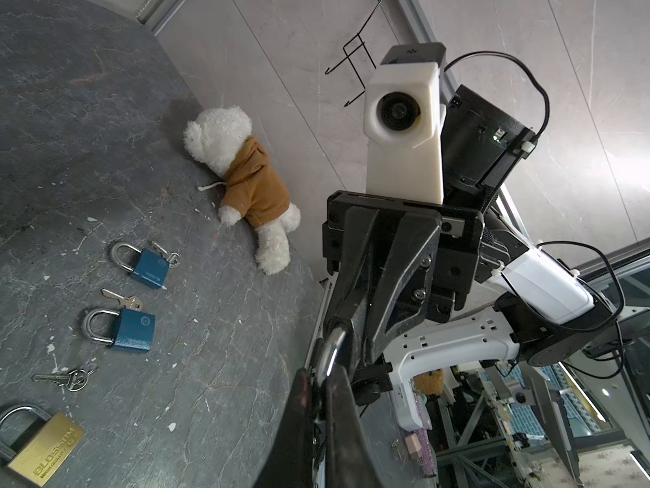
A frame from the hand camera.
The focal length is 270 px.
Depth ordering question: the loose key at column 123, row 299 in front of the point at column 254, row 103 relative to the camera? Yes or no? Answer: yes
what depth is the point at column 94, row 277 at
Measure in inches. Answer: 11.0 in
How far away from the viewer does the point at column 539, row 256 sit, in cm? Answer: 31.1 cm
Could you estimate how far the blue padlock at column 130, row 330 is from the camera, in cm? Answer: 27.5 cm
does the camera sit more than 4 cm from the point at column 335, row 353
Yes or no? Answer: yes
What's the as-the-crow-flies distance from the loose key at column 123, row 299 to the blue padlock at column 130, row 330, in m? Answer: 0.039 m
